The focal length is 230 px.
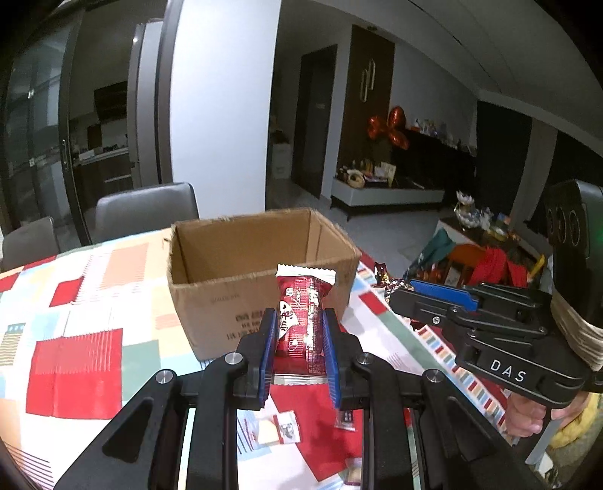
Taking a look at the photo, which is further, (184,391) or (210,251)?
(210,251)

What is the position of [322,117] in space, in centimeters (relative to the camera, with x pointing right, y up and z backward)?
(30.0, 176.9, -255.9)

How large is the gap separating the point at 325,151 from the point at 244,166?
5.500 feet

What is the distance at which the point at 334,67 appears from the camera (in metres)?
2.05

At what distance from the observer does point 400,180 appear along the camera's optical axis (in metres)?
2.75

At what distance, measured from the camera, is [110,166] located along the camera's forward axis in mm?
2205

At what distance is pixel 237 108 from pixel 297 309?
1.38m

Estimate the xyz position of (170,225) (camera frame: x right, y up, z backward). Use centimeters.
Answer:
(-39.9, 9.7, -64.1)

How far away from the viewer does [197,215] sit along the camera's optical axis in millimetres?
684

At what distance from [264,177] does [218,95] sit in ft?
2.02

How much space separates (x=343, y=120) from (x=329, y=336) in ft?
8.60

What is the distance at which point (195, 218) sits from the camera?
0.68m

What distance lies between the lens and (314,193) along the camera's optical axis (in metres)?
3.11

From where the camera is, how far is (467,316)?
10.0 cm

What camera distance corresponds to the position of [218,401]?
0.184 ft

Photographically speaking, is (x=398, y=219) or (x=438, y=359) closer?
(x=438, y=359)

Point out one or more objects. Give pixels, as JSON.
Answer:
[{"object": "cardboard box", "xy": [264, 271]}]

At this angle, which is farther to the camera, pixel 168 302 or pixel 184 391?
pixel 168 302
